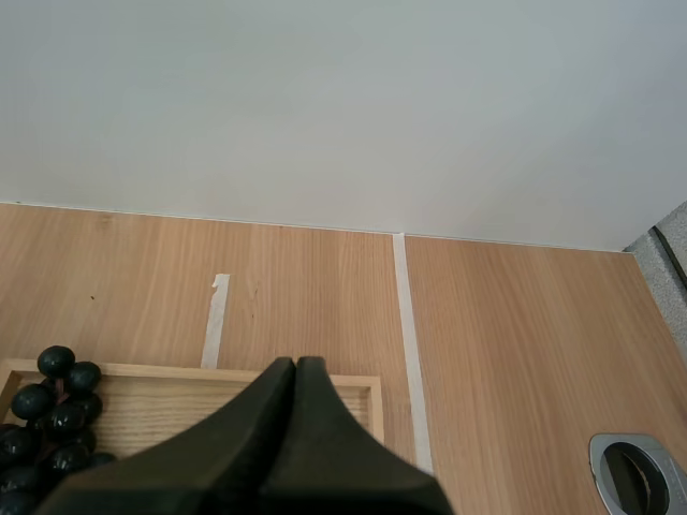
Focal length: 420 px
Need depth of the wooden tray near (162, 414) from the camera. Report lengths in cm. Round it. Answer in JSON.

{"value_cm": 29}

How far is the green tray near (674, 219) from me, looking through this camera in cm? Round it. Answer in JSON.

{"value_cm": null}

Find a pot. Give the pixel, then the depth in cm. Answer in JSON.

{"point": null, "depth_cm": null}

